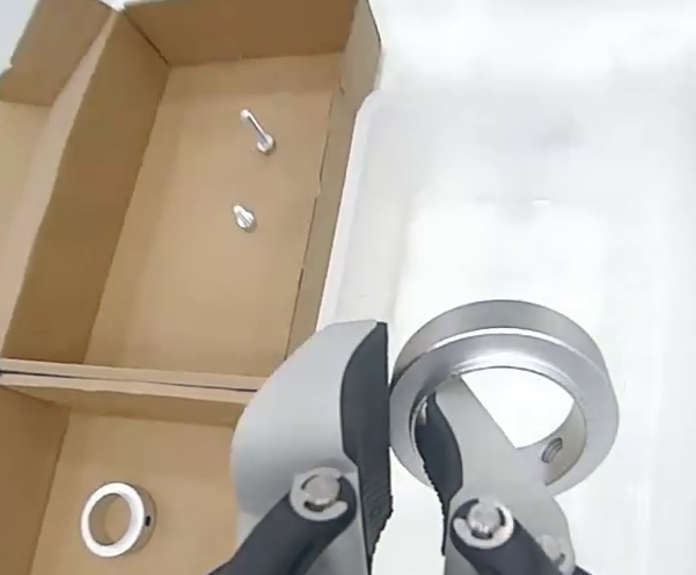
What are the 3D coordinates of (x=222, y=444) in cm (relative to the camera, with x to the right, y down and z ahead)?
(-8.7, 10.8, 38.0)

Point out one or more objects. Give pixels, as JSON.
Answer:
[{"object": "wide metal ring", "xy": [529, 375]}]

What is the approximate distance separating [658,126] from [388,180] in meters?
0.20

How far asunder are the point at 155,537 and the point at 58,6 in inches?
17.77

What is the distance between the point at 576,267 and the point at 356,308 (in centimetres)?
15.2

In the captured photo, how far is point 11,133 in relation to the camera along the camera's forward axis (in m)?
0.65

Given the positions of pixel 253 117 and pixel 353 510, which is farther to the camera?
pixel 253 117

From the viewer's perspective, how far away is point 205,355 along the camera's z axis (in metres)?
0.42

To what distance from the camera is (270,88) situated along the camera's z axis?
50.9 cm

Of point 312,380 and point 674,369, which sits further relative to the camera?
point 674,369

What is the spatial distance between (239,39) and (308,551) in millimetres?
508

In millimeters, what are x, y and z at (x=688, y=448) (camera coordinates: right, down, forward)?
(199, 92, 296)

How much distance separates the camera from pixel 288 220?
44.7cm

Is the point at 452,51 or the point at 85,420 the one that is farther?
the point at 452,51

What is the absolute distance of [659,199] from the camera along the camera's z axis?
367mm

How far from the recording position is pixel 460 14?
485mm

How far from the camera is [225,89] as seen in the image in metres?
0.53

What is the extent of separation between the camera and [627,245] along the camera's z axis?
1.183 feet
